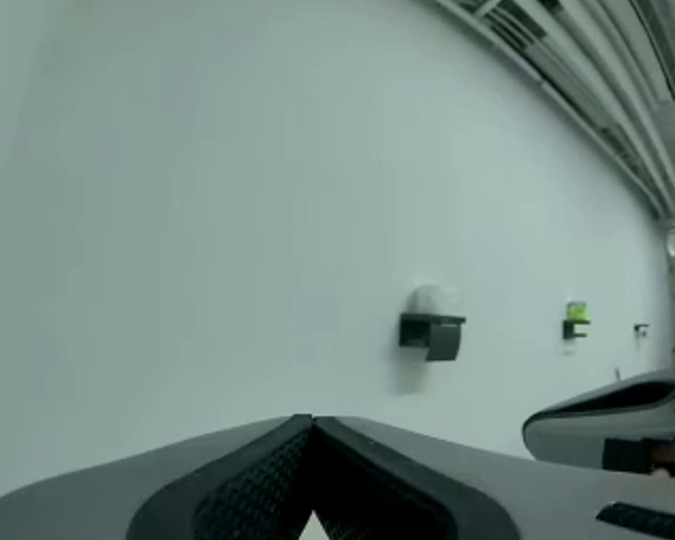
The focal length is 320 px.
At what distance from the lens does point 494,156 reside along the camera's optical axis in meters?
1.328

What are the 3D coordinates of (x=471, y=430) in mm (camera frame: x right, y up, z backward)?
(505, -597, -1113)

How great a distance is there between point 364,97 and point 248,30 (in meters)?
0.411

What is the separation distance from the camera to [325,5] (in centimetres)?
92.6

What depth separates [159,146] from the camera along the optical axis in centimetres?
64.2

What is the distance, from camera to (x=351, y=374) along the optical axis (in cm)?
86.5

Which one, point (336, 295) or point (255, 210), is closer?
point (255, 210)

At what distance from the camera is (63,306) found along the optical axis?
0.518 meters

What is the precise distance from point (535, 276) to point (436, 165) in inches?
30.09

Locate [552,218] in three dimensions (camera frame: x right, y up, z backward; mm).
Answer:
(1154, 266, -1577)

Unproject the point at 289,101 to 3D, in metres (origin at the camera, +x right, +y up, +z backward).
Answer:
(-0.128, 0.471, -0.827)

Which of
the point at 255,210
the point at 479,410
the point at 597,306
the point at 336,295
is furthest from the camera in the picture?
the point at 597,306

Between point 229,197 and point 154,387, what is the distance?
0.464 metres

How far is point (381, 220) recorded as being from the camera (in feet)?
3.137

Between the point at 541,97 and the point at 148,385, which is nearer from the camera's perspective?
the point at 148,385

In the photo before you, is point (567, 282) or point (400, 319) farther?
point (567, 282)

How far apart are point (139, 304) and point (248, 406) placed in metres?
0.343

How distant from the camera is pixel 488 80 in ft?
4.605

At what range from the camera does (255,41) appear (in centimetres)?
78.3

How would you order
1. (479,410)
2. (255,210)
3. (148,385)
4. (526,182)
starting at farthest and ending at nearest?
(526,182), (479,410), (255,210), (148,385)

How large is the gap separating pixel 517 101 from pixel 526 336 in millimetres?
1233

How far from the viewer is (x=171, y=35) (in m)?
0.661

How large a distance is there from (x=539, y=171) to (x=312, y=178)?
1373 millimetres
